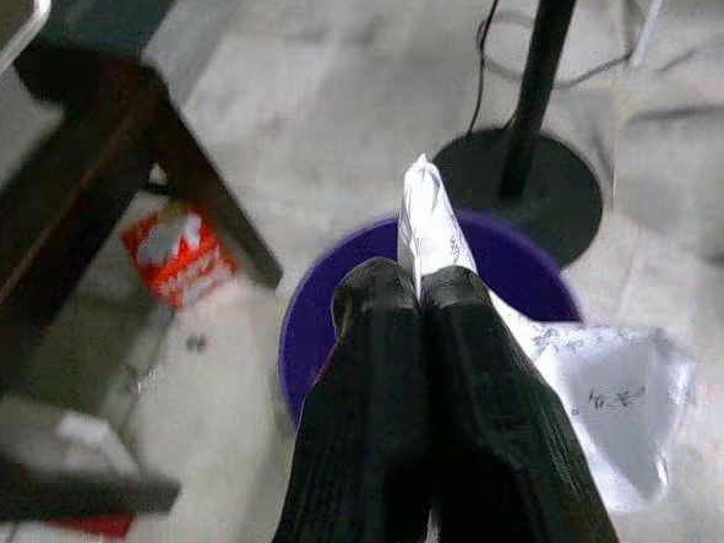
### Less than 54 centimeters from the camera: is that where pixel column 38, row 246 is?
Yes

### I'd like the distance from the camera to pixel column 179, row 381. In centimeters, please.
About 75.6 centimeters

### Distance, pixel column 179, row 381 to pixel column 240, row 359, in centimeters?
About 9.7 centimeters

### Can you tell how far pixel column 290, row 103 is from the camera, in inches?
About 36.6 inches

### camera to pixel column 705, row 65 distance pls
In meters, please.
About 0.846 meters

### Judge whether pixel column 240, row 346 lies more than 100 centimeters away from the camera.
No

